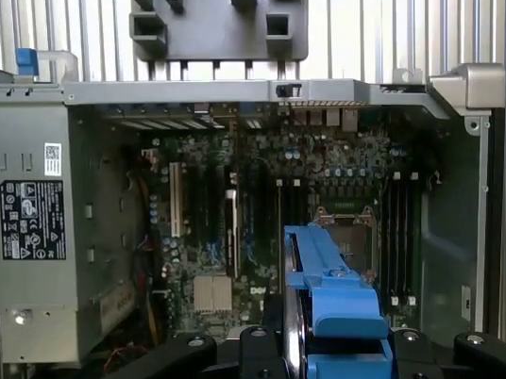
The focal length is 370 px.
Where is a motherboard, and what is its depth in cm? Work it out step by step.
Pixel: (286, 176)
Endpoints: (152, 232), (419, 212)
Size in the image = √((419 − 152)² + (232 − 212)²) = 268 px
Physical size ≈ 32.0 cm
Distance from the camera = focal length × physical size / size in the image = 370 × 32.0 / 268 = 44.2 cm
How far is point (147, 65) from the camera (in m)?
0.445
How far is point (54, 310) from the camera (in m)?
0.298
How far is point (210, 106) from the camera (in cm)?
29.8
